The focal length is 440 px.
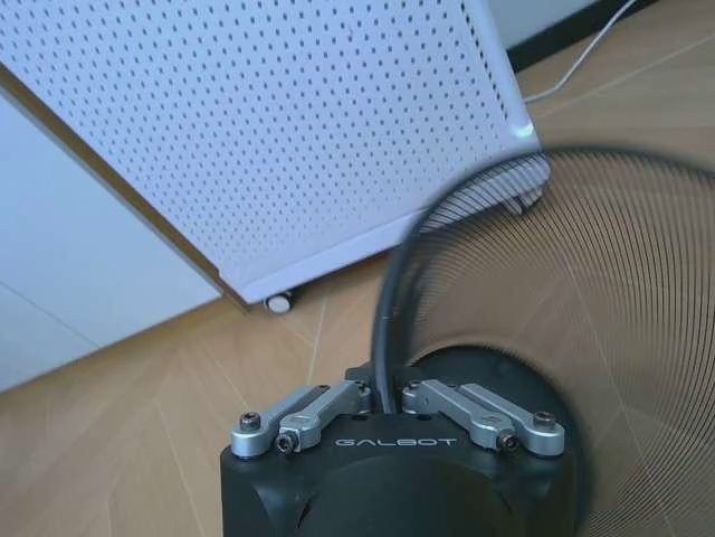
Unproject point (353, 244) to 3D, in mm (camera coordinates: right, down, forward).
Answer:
(-8, -47, 690)

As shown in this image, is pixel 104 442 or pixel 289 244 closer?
pixel 289 244

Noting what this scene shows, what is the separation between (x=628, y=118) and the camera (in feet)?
2.241

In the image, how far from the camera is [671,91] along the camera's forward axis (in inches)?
26.46

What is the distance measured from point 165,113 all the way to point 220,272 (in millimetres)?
279

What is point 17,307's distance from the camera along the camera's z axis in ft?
2.862

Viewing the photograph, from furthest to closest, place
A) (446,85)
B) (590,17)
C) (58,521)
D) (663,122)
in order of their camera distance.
(590,17) > (58,521) > (663,122) > (446,85)

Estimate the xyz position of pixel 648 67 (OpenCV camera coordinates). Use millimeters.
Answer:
(492, -351, 741)

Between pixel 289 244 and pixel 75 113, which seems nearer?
pixel 75 113

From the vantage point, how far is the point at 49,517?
0.770 m

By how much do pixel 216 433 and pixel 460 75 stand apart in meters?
0.620

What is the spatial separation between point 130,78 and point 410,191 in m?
0.381

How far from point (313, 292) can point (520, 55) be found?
69.2 cm

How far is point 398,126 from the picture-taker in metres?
0.553

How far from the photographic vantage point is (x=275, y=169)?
1.990ft

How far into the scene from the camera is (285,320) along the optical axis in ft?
2.635

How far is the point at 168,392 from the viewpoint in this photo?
0.841m
